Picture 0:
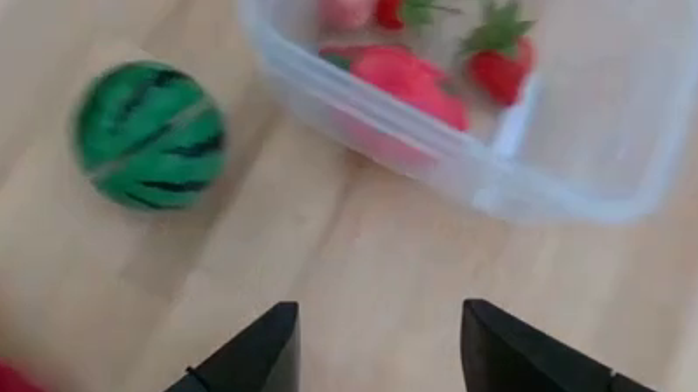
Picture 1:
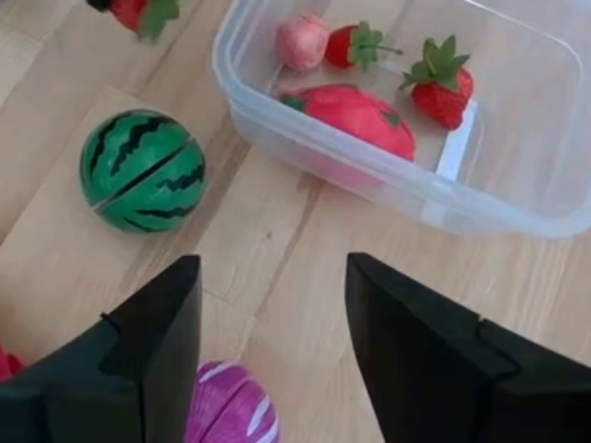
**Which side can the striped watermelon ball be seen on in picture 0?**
left

